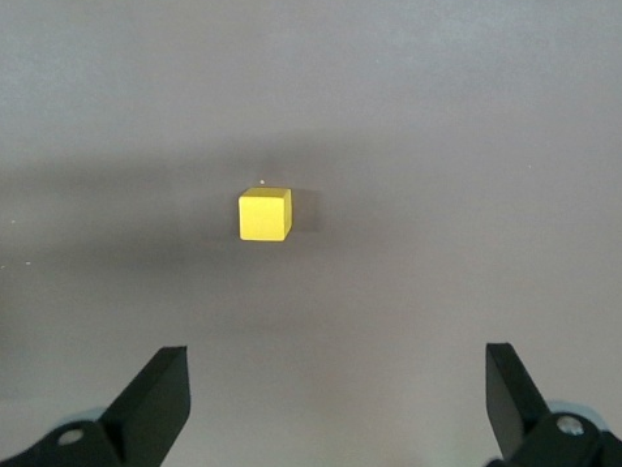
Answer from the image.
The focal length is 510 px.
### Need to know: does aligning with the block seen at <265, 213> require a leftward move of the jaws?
yep

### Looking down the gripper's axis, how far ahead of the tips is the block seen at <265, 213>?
14.9 in

